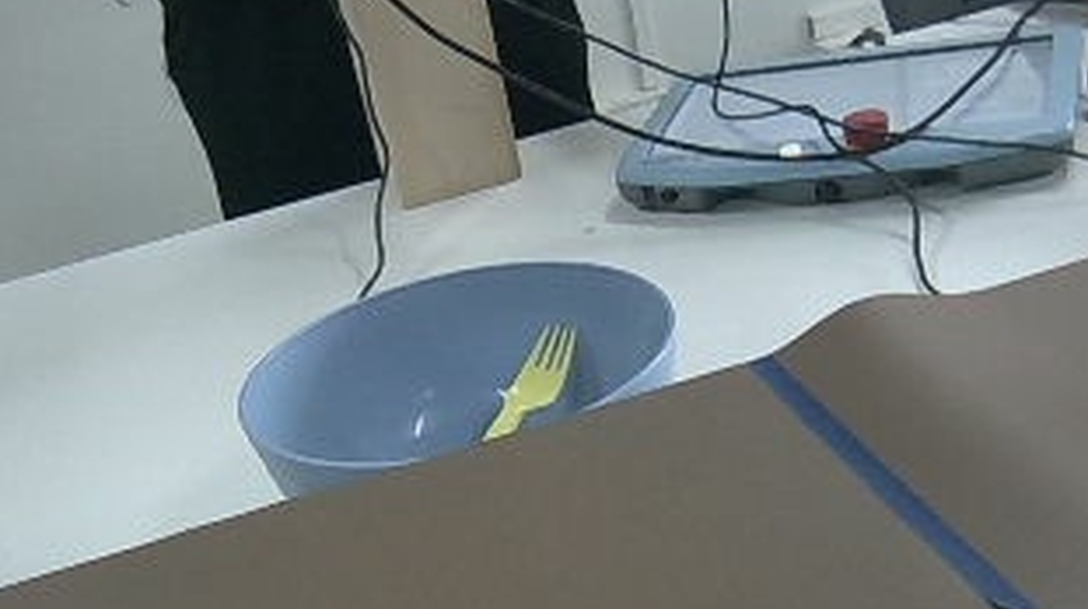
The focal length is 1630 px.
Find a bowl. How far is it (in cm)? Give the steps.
Position in the image: (390, 383)
Opposite edges: (243, 425), (664, 296)
Span in the image = sqrt((664 - 243)**2 + (425 - 296)**2) = 440 px
Actual span ~ 19.6 cm
Depth = focal length * actual span / span in the image = 1630 * 19.6 / 440 = 72.6 cm
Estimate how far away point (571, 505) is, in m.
0.571
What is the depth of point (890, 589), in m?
0.492
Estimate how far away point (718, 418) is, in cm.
60.5
